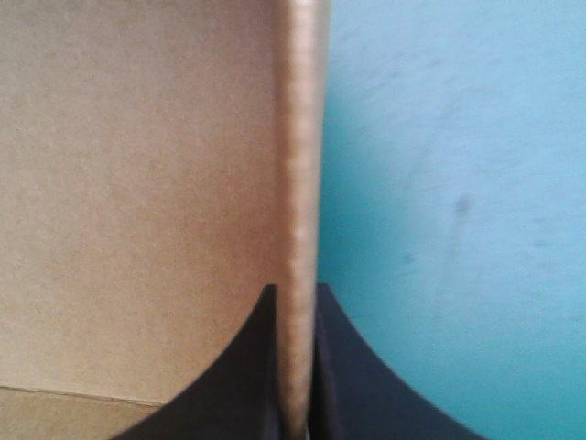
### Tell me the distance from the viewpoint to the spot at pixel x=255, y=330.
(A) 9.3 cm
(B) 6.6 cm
(A) 9.3 cm

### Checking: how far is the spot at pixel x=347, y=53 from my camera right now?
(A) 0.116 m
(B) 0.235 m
(B) 0.235 m

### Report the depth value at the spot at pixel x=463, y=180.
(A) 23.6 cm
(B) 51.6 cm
(A) 23.6 cm

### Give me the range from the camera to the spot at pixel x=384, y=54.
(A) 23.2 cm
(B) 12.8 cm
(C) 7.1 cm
(A) 23.2 cm

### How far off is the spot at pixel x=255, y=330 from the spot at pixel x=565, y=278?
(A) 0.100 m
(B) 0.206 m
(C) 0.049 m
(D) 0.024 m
(B) 0.206 m

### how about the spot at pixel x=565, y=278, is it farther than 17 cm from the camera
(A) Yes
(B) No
(A) Yes

